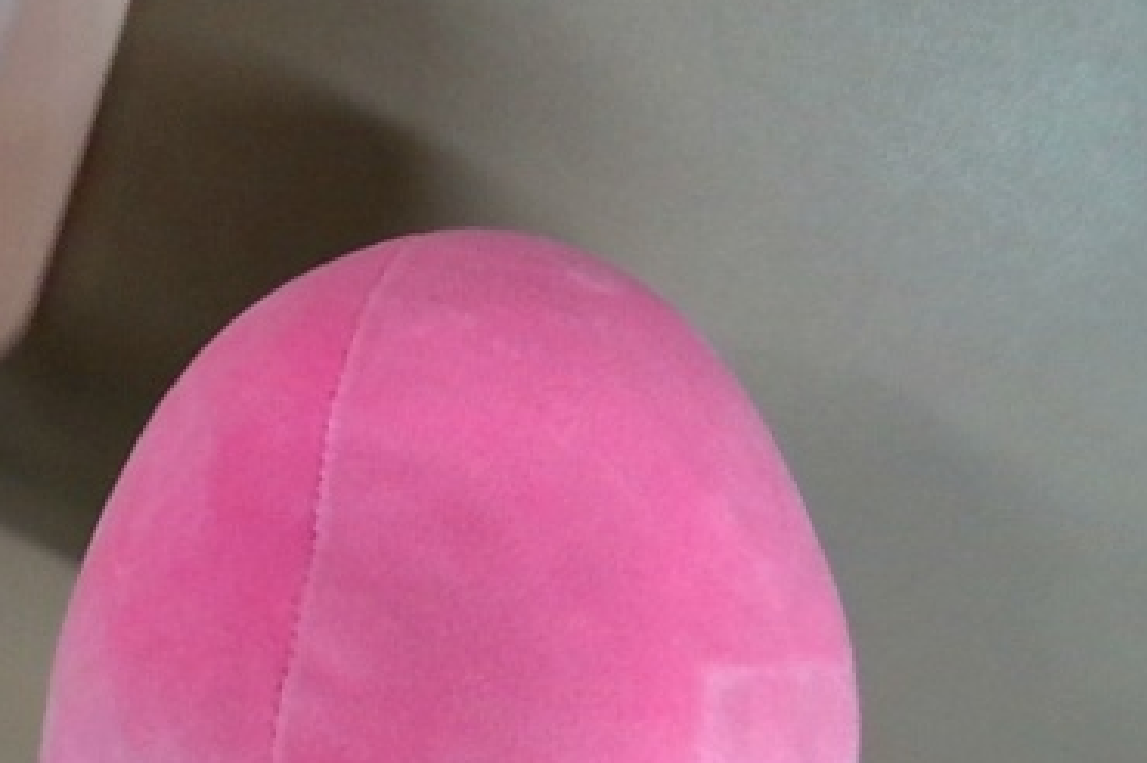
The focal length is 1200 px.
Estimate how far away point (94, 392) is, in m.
0.42
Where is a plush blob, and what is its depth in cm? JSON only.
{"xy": [454, 556], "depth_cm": 17.6}
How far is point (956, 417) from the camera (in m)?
0.38
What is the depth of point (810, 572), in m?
0.20
